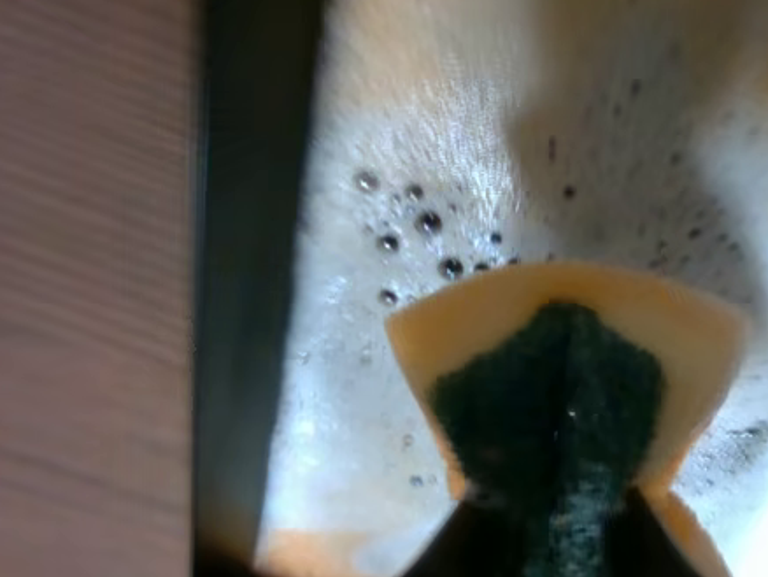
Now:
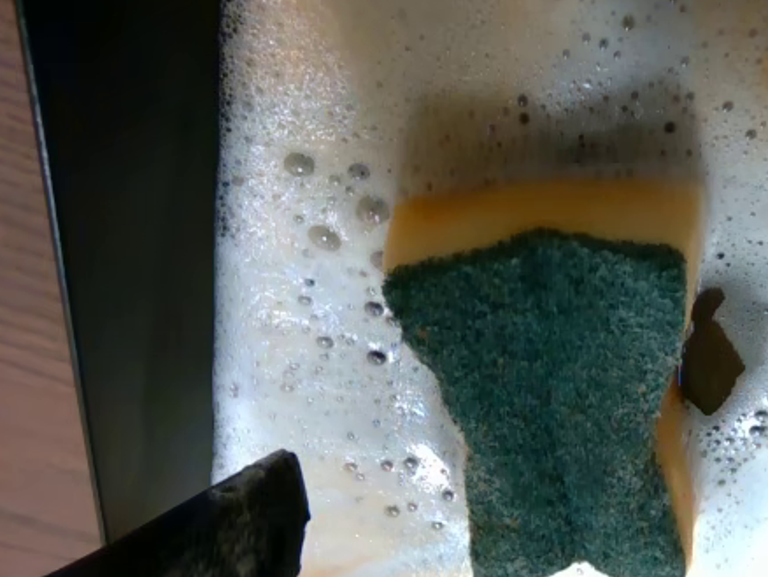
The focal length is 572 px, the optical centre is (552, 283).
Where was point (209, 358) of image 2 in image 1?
[280, 343]
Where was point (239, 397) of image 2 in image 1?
[303, 378]
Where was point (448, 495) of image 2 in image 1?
hidden
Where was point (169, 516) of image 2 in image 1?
on the gripper
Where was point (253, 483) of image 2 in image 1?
on the gripper
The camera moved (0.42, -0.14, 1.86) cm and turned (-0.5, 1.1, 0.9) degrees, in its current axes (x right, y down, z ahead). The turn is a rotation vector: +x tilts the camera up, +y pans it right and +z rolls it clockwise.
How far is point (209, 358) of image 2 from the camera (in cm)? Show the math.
In image 1: (280, 343)
Lens distortion: small
Without the rotation = (280, 343) rotated by (0.5, -1.1, -0.9) degrees = (268, 343)
Parallax in x = 268 - 209 = 59 px
Pixels from centre = 268 - 552 = -284 px
Depth = (focal length * move right - pixels from centre * move ahead) / parallax = (572 * 0.42 - (-284) * 1.86) / 59 = (240.24 - (-528.24)) / 59 = 768.48 / 59 = 13.0 cm
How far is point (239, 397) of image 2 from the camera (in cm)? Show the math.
In image 1: (303, 378)
Lens distortion: small
Without the rotation = (303, 378) rotated by (0.5, -1.1, -0.9) degrees = (292, 378)
Parallax in x = 292 - 239 = 53 px
Pixels from centre = 292 - 552 = -260 px
Depth = (focal length * move right - pixels from centre * move ahead) / parallax = (572 * 0.42 - (-260) * 1.86) / 53 = (240.24 - (-483.6)) / 53 = 723.84 / 53 = 13.7 cm
